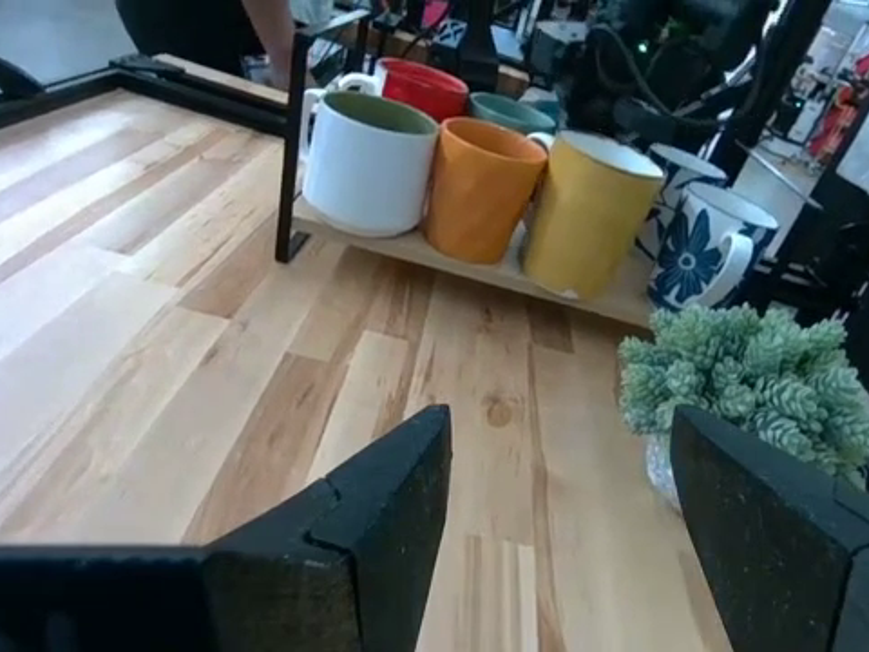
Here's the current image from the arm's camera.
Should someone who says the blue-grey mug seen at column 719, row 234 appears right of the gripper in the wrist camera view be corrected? no
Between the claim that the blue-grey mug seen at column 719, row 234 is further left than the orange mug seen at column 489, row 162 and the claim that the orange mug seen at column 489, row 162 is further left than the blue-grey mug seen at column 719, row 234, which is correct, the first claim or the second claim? the second claim
